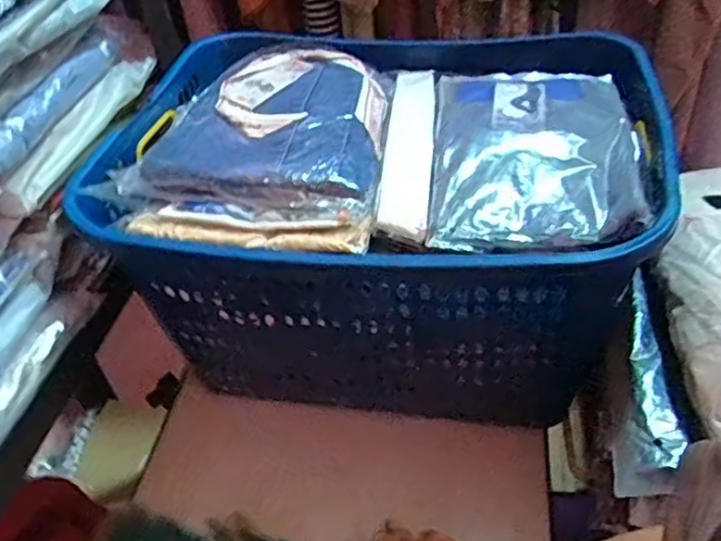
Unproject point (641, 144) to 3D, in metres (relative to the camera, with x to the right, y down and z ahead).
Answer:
(0.276, -0.124, 0.652)

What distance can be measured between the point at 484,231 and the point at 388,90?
252mm

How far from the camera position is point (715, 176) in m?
0.66

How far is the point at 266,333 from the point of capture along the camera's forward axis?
67.5cm

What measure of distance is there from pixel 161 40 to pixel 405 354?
0.80m

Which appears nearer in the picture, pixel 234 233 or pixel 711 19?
pixel 234 233

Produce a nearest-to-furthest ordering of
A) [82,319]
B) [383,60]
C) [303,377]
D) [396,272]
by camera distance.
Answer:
[396,272] → [82,319] → [303,377] → [383,60]

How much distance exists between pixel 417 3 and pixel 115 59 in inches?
20.43

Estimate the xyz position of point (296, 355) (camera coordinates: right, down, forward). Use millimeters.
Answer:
(-68, 90, 701)

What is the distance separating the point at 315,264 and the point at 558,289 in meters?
0.20

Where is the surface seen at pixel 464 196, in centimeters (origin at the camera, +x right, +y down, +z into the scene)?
(9.6, -6.8, 61.2)

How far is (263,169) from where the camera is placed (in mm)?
603

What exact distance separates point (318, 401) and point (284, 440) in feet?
0.21

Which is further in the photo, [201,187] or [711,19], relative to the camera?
[711,19]

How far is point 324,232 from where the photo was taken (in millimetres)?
572

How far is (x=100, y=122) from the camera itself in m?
0.72

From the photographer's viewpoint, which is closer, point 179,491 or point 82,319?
point 82,319

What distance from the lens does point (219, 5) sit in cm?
109.0

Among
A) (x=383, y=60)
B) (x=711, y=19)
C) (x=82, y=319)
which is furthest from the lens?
(x=711, y=19)

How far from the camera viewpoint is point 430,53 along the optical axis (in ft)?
2.81

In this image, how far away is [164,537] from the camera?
636 mm

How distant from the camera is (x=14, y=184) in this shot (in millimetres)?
582

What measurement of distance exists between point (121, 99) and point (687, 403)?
644 millimetres
